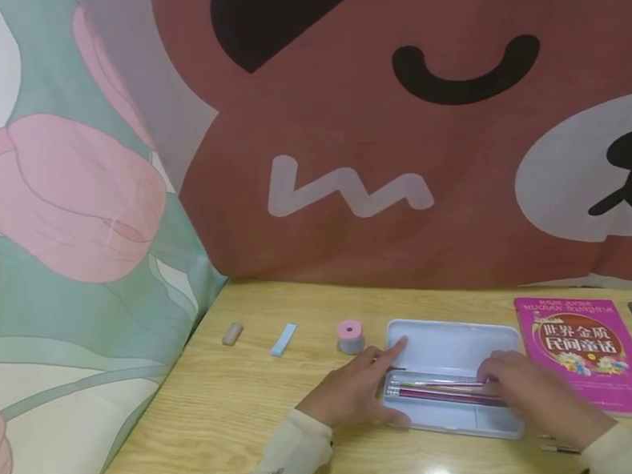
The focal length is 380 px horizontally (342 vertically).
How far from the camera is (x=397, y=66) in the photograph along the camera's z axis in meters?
0.496

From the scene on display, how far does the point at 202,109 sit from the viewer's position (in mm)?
592

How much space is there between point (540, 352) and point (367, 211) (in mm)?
389

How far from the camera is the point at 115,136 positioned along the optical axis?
0.578 meters

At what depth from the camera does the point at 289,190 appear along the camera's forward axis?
0.660 metres

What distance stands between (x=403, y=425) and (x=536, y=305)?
1.142 ft

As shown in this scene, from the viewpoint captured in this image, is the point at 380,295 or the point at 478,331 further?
the point at 380,295

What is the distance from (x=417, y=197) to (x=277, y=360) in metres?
0.403

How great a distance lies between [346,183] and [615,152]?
39.9 cm

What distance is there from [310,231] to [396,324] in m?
0.247

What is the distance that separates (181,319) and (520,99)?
69.2cm

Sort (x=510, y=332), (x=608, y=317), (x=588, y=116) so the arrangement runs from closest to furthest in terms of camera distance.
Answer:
(x=588, y=116), (x=510, y=332), (x=608, y=317)

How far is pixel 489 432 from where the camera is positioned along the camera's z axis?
0.507 m

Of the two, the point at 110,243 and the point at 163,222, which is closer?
the point at 110,243

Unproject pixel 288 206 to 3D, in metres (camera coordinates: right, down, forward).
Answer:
(-0.047, -0.060, 0.683)

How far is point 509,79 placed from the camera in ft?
1.568

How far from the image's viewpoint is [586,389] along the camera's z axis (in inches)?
20.47

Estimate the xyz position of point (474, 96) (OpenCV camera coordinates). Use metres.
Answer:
(0.220, -0.216, 0.503)

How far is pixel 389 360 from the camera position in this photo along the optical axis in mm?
560

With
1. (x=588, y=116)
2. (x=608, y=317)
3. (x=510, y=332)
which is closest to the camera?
(x=588, y=116)

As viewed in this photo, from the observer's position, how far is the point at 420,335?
0.594 metres

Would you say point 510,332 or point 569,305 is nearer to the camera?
point 510,332

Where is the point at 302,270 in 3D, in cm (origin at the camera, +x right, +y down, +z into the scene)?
(-2.6, 7.6, 79.3)
